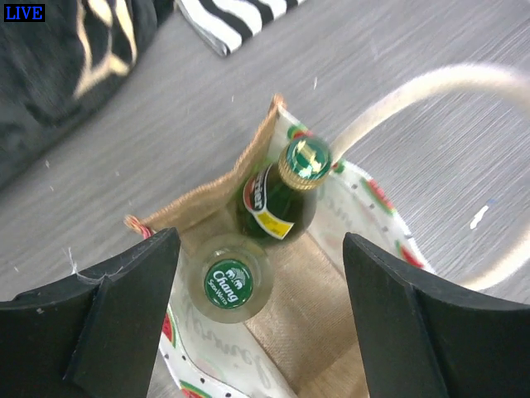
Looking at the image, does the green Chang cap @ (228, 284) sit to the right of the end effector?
No
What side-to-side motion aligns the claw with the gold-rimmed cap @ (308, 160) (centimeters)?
Probably 2.5cm right.
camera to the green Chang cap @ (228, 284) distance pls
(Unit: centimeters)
Around 17.2cm.
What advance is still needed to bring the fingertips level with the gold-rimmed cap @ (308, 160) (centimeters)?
Still 4.3cm.
